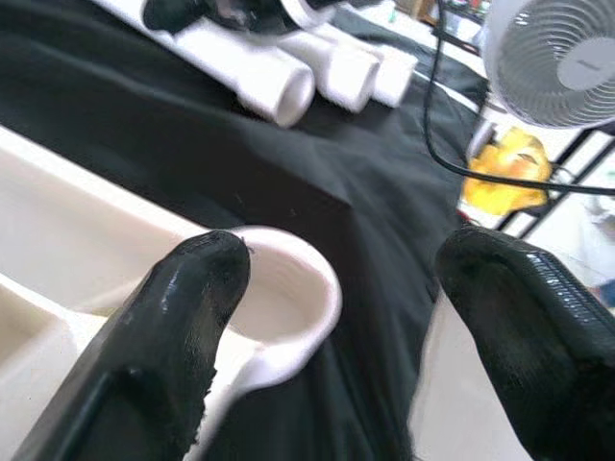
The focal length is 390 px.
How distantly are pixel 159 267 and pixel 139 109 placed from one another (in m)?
0.20

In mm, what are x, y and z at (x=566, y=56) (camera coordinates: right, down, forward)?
(341, -232, 511)

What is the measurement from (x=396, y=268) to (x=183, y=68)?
8.35 inches

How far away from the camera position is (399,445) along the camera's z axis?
16.0 centimetres

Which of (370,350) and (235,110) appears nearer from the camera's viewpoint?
(370,350)

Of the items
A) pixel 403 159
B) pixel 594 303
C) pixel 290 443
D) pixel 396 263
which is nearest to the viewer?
pixel 594 303

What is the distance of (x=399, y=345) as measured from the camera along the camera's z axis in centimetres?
18.8

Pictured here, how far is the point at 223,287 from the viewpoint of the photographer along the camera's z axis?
0.09 metres

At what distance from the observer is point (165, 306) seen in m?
0.06

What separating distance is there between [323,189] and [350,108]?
0.12 metres

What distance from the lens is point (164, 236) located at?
0.487 feet

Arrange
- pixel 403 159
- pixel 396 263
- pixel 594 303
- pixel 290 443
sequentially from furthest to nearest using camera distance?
pixel 403 159 > pixel 396 263 > pixel 290 443 > pixel 594 303

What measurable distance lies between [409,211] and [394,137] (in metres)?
0.09

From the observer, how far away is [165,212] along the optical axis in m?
0.15

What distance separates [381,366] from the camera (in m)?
0.17

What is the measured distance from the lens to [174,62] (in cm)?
28.6

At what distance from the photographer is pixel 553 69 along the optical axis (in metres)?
0.53

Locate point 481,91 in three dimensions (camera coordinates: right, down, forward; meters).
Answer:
(0.218, -0.177, 0.491)

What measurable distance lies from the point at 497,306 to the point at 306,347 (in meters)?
0.08

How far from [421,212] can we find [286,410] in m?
0.17

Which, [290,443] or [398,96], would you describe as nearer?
[290,443]

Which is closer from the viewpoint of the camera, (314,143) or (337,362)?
(337,362)

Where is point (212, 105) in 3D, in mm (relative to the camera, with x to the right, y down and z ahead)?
(-67, -86, 265)
